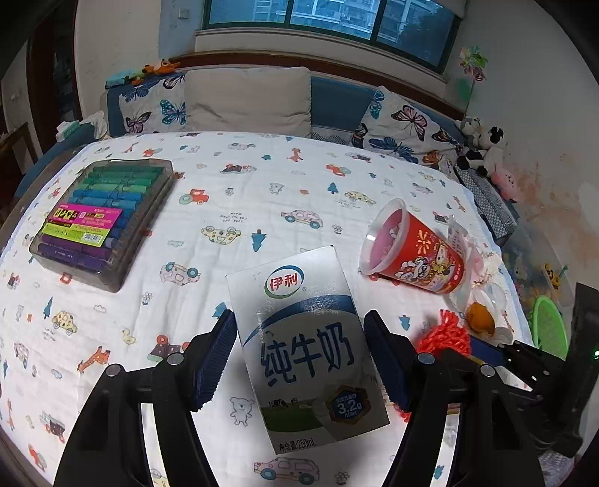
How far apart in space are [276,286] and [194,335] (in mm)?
126

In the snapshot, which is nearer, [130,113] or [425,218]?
[425,218]

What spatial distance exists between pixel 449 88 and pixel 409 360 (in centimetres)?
218.8

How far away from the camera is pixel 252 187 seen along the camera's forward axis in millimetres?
325

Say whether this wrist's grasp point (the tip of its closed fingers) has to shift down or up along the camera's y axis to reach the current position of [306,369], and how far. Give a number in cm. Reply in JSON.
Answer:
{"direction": "down", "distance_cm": 2.0}

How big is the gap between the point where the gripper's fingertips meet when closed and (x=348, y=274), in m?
0.139

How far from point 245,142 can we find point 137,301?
34.8 cm

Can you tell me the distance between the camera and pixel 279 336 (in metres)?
0.109

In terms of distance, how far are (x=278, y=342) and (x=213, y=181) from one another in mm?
290

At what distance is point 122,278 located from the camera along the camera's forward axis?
20.6cm

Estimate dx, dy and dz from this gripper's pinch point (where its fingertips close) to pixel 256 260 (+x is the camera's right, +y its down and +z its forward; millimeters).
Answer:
(-46, -29, 121)

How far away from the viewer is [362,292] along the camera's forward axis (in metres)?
0.246

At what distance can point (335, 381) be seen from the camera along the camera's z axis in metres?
0.099

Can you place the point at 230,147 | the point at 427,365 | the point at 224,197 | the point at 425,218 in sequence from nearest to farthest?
the point at 427,365
the point at 224,197
the point at 425,218
the point at 230,147

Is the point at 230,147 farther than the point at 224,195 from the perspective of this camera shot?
Yes

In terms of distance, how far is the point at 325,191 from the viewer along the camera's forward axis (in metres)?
0.344

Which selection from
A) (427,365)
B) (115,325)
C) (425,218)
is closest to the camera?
(427,365)

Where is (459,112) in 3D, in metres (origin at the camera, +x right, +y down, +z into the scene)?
(1.156, -1.030, 1.117)

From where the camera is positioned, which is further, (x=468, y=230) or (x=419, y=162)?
(x=419, y=162)

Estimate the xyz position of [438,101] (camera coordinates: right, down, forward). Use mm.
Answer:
(957, -1050, 1093)

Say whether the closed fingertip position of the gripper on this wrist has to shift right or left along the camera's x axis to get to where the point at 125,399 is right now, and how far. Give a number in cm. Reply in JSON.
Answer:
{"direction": "left", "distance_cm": 5.9}

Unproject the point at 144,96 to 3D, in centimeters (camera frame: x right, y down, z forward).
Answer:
(-77.2, -79.6, 75.2)

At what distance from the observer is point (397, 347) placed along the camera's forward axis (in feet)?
0.263

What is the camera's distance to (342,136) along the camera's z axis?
105.6cm

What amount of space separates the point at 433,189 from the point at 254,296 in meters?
0.472

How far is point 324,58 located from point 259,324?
1.770 metres

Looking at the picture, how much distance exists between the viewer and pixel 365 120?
3.141ft
